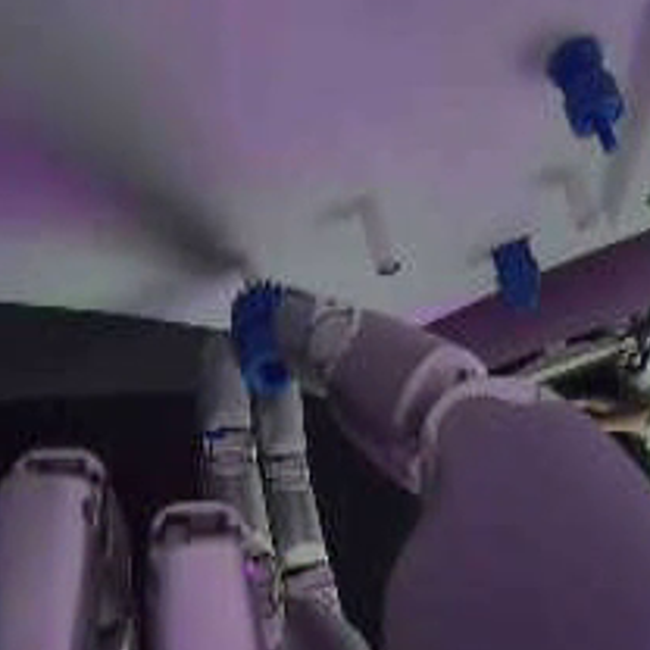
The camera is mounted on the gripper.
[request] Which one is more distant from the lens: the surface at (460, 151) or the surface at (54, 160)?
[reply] surface at (460, 151)
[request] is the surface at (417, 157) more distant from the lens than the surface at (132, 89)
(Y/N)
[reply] Y
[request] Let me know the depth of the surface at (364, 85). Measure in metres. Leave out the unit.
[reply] 0.094
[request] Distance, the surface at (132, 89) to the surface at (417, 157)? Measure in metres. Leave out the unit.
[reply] 0.078
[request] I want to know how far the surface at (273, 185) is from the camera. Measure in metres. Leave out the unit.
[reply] 0.115
